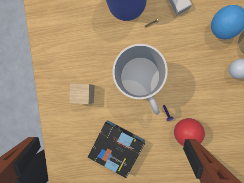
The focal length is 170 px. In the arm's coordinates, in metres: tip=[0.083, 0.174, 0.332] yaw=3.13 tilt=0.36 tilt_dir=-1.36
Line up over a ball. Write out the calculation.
Ball: pixel (189, 130)
Where the gripper would land: (131, 107)
Offset right in the picture ≈ 0.107 m
Offset up in the picture ≈ -0.035 m
Picture right, in the arm's axes = (cos(yaw), sin(yaw)) = (cos(3.13), sin(3.13)) = (-1.000, 0.012)
Picture up, in the arm's axes = (-sin(yaw), cos(yaw)) = (-0.012, -1.000)
Move = offset right · picture right + offset up · picture up = 0.107 · (-1.000, 0.012) + (-0.035) · (-0.012, -1.000) = (-0.107, 0.036) m
Goal = tip + move = (0.083, 0.174) + (-0.107, 0.036) = (-0.024, 0.210) m
Length of the move = √((-0.107)² + 0.036²) = 0.113 m
Lined up before moving (within 0.02 m)? 0.113 ≥ 0.02, so no
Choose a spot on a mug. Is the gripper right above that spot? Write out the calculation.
Mug: pixel (141, 73)
Where the gripper would land: (131, 107)
Offset right in the picture ≈ 0.018 m
Offset up in the picture ≈ 0.073 m
Picture right, in the arm's axes = (cos(yaw), sin(yaw)) = (cos(3.13), sin(3.13)) = (-1.000, 0.012)
Picture up, in the arm's axes = (-sin(yaw), cos(yaw)) = (-0.012, -1.000)
Move = offset right · picture right + offset up · picture up = 0.018 · (-1.000, 0.012) + 0.073 · (-0.012, -1.000) = (-0.019, -0.073) m
Goal = tip + move = (0.083, 0.174) + (-0.019, -0.073) = (0.064, 0.101) m
Length of the move = √((-0.019)² + (-0.073)²) = 0.075 m
Lined up (within 0.02 m)? 0.075 ≥ 0.02, so no
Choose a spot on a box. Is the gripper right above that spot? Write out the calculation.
Box: pixel (116, 149)
Where the gripper would land: (131, 107)
Offset right in the picture ≈ -0.028 m
Offset up in the picture ≈ -0.082 m
Picture right, in the arm's axes = (cos(yaw), sin(yaw)) = (cos(3.13), sin(3.13)) = (-1.000, 0.012)
Picture up, in the arm's axes = (-sin(yaw), cos(yaw)) = (-0.012, -1.000)
Move = offset right · picture right + offset up · picture up = -0.028 · (-1.000, 0.012) + (-0.082) · (-0.012, -1.000) = (0.029, 0.082) m
Goal = tip + move = (0.083, 0.174) + (0.029, 0.082) = (0.112, 0.256) m
Length of the move = √(0.029² + 0.082²) = 0.087 m
Lined up (within 0.02 m)? 0.087 ≥ 0.02, so no
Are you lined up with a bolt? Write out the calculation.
Bolt: pixel (167, 113)
Where the gripper would land: (131, 107)
Offset right in the picture ≈ 0.075 m
Offset up in the picture ≈ -0.010 m
Picture right, in the arm's axes = (cos(yaw), sin(yaw)) = (cos(3.13), sin(3.13)) = (-1.000, 0.012)
Picture up, in the arm's axes = (-sin(yaw), cos(yaw)) = (-0.012, -1.000)
Move = offset right · picture right + offset up · picture up = 0.075 · (-1.000, 0.012) + (-0.010) · (-0.012, -1.000) = (-0.075, 0.011) m
Goal = tip + move = (0.083, 0.174) + (-0.075, 0.011) = (0.008, 0.185) m
Length of the move = √((-0.075)² + 0.011²) = 0.076 m
Lined up (within 0.02 m)? 0.076 ≥ 0.02, so no
